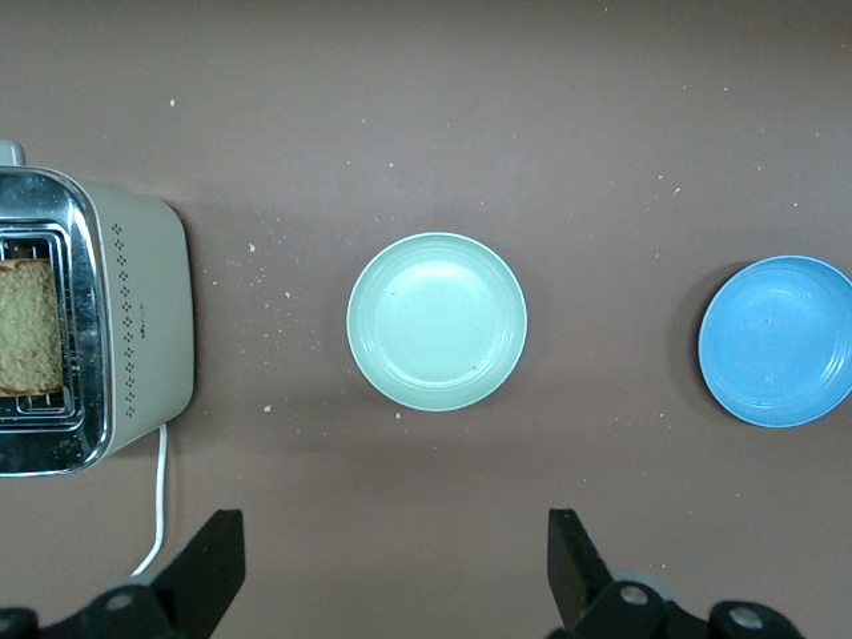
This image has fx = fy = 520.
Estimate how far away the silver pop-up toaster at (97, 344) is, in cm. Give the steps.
Real size ~ 22.8 cm
Edge pixels: (97, 185), (97, 461)
Size in pixels = 461 - 185 = 276 px
Distance from the camera = focal length * real size / size in pixels = 520 * 22.8 / 276 = 43.0 cm
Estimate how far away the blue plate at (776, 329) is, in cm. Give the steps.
Real size ~ 19.3 cm
Edge pixels: (775, 257), (775, 426)
Size in pixels = 426 - 257 = 169 px
Distance from the camera = focal length * real size / size in pixels = 520 * 19.3 / 169 = 59.4 cm
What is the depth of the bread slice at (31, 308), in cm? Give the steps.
Real size ~ 10.6 cm
Edge pixels: (31, 258), (31, 394)
Size in pixels = 394 - 258 = 136 px
Distance from the camera = focal length * real size / size in pixels = 520 * 10.6 / 136 = 40.5 cm
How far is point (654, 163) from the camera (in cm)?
57.6
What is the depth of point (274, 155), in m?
0.567
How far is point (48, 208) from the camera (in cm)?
39.3
